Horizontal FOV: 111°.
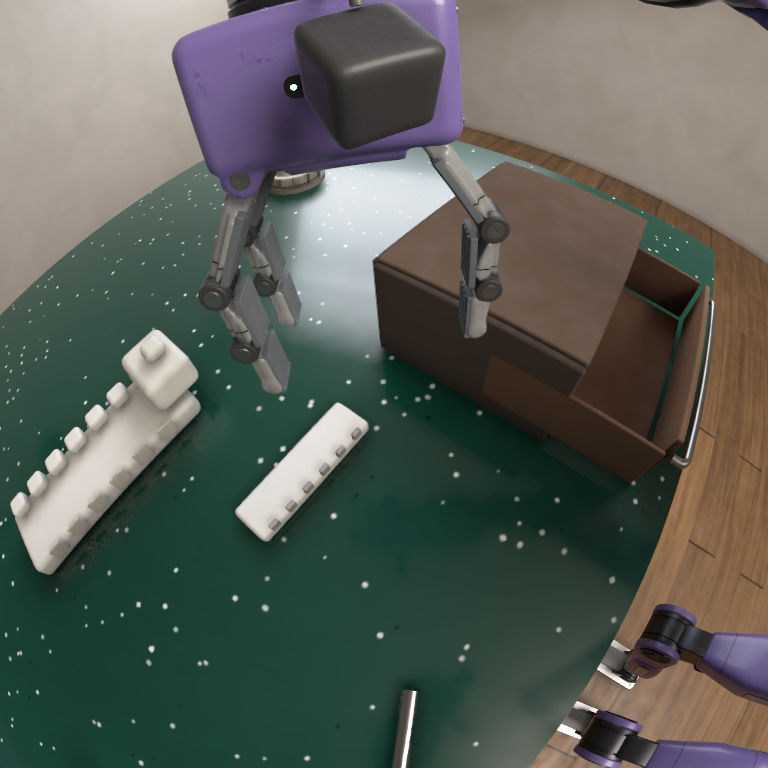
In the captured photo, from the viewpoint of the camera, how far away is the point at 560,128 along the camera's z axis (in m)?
2.22

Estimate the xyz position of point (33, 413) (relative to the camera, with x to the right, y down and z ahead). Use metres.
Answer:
(-0.549, 0.046, 0.452)

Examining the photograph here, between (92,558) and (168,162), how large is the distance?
8.311 feet

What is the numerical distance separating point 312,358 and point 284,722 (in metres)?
0.40

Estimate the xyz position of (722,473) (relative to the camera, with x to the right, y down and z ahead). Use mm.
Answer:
(1235, 326, 1056)

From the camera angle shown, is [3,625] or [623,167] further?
[623,167]

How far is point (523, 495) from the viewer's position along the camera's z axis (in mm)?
366

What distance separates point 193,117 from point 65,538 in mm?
453

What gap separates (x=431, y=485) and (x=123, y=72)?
2579 mm

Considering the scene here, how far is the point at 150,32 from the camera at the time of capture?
1.34m

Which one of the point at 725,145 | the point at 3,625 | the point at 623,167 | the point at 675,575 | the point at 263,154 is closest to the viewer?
the point at 263,154

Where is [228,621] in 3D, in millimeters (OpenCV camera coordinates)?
(-146, 223, 308)

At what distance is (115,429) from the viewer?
39.4 cm

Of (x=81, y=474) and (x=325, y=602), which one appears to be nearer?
(x=325, y=602)

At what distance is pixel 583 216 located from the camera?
411 millimetres

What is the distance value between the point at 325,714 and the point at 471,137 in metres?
3.21

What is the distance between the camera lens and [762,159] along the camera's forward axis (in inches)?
53.14

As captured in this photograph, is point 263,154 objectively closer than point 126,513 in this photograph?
Yes

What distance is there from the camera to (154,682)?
26.6 centimetres

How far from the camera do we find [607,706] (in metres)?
0.72

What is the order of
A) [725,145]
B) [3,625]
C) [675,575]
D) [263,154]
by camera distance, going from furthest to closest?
[725,145] → [675,575] → [3,625] → [263,154]

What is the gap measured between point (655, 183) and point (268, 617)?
3.06 m

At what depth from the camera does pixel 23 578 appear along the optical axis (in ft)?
1.02
